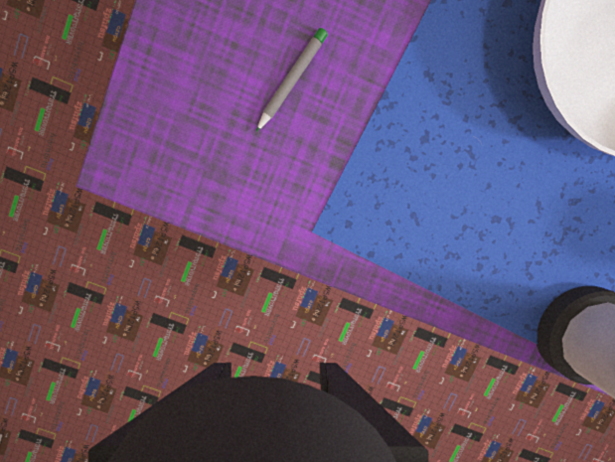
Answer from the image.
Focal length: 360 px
the pen near (293, 77)/the spot at pixel (107, 419) farther from lens = spot at pixel (107, 419)
closest to lens, the spot at pixel (330, 97) or the spot at pixel (23, 159) = spot at pixel (330, 97)
closest between the spot at pixel (142, 332) and the spot at pixel (456, 120) = spot at pixel (456, 120)
the spot at pixel (610, 190) camera distance (centimeters) = 32
depth reading for the spot at pixel (602, 7) (centimeters) = 29
